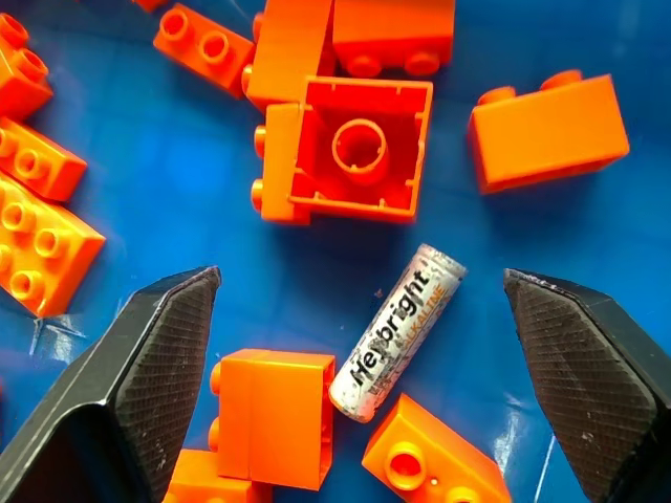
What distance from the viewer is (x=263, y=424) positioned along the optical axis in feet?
0.35

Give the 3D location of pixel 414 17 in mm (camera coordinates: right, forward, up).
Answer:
(22, 108, 62)

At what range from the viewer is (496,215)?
113 mm

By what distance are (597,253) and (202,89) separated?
0.415ft

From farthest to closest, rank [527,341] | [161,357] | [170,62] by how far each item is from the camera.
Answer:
1. [170,62]
2. [527,341]
3. [161,357]

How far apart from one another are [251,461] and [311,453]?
1.7cm

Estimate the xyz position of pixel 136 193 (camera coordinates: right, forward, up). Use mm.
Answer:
(-65, 138, 19)

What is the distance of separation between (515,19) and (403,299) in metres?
0.09

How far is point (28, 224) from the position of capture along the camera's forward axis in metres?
0.13

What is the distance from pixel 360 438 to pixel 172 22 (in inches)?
5.48

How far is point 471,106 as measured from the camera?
11.7 centimetres

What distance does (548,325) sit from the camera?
3.25 inches

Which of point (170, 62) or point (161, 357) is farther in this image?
point (170, 62)

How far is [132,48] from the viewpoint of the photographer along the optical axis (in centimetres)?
14.2

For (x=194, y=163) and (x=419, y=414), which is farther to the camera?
(x=194, y=163)

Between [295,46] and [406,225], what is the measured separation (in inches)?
2.33

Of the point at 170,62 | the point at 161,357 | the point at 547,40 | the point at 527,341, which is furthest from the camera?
the point at 170,62

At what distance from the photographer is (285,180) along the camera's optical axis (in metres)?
0.11

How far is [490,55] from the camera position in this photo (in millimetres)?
116

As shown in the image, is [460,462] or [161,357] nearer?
[161,357]

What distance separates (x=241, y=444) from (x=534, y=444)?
0.08m

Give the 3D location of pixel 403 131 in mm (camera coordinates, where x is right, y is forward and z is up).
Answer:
(19, 110, 32)

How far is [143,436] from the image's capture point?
0.204 feet
